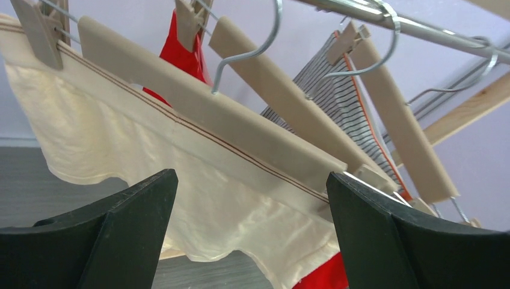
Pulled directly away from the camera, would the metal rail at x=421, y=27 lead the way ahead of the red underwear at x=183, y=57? no
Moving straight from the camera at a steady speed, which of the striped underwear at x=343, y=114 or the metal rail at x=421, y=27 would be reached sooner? the metal rail
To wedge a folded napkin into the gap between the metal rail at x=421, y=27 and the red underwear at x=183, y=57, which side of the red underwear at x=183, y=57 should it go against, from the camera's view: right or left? right
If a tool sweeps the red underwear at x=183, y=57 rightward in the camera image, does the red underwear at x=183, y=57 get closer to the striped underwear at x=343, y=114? yes
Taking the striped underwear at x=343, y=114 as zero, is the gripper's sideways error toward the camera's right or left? left
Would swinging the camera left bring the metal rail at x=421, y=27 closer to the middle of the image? no
